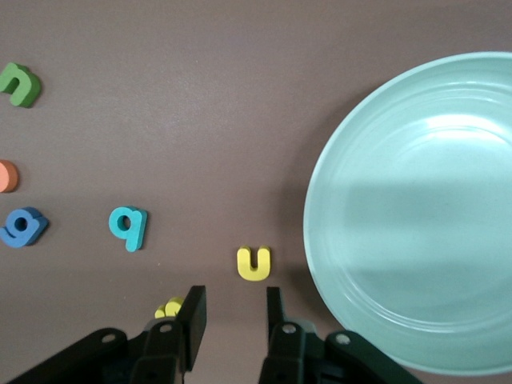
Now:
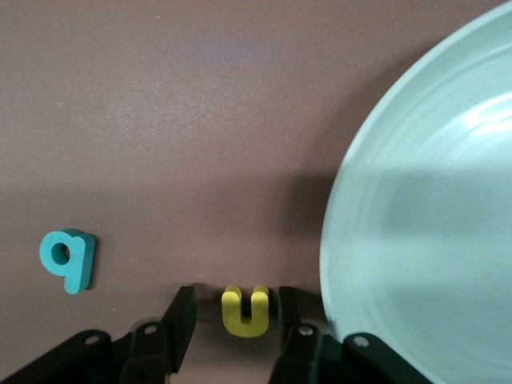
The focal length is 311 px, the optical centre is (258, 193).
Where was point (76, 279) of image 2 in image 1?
[134, 241]
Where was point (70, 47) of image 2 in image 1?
[133, 79]
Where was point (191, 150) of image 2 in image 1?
[217, 152]
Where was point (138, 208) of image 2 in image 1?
[178, 191]
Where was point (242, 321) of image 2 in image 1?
[251, 269]
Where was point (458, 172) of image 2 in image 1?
[394, 168]
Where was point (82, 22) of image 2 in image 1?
[143, 62]
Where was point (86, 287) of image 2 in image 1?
[140, 247]
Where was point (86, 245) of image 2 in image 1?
[142, 217]
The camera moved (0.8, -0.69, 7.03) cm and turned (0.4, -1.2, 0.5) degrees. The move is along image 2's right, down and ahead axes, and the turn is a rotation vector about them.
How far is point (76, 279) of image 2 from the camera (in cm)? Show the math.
Match in image 1: (134, 241)
Lens distortion: small
With the camera's turn undone = (134, 241) rotated by (-0.4, 1.2, -0.5) degrees = (142, 244)
Shift in x = 142 - 76 = 66 px
Pixels from centre = 142 - 258 = -116 px
Depth = (focal length * move right - pixels from centre * move ahead) / shift = (311 * 0.8 - (-116) * 7.03) / 66 = (248.8 - (-815.48)) / 66 = 1064.28 / 66 = 16.1 cm
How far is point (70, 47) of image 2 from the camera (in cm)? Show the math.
Match in image 1: (133, 79)
Lens distortion: small
With the camera's turn undone = (133, 79) rotated by (-0.4, 1.2, -0.5) degrees = (140, 83)
Shift in x = 140 - 70 = 70 px
Pixels from centre = 140 - 258 = -118 px
Depth = (focal length * move right - pixels from centre * move ahead) / shift = (311 * 0.8 - (-118) * 7.03) / 70 = (248.8 - (-829.54)) / 70 = 1078.34 / 70 = 15.4 cm
